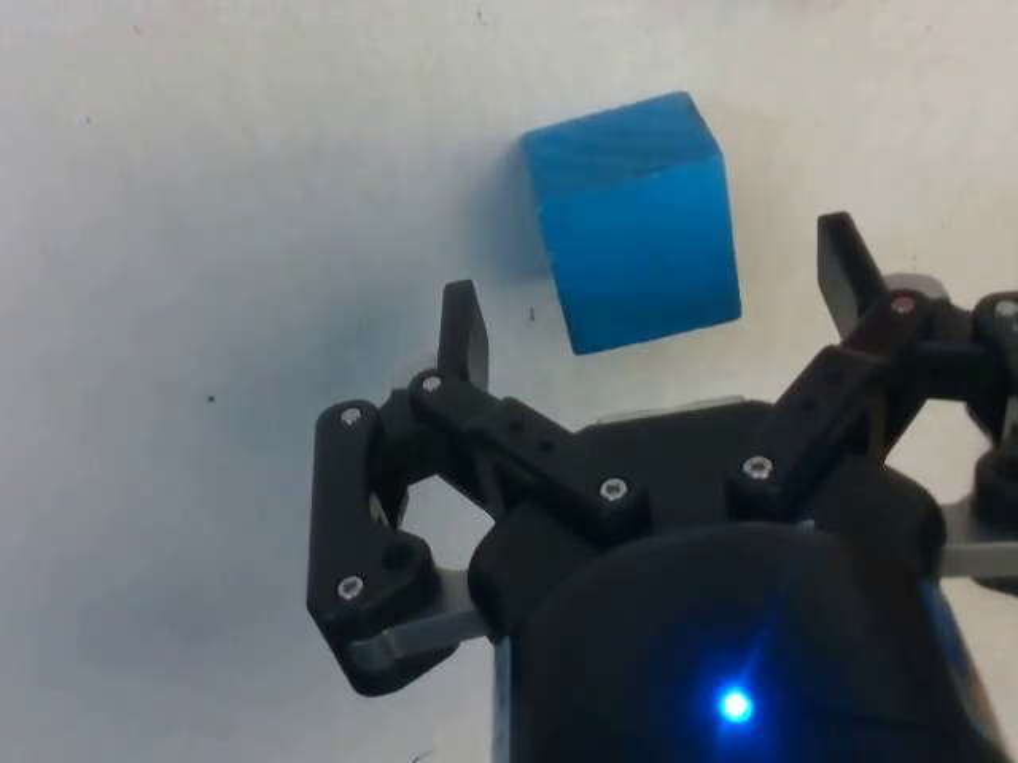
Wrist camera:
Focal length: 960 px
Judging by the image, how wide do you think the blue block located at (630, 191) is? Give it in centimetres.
4.8 centimetres
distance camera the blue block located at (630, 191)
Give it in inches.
9.8 inches
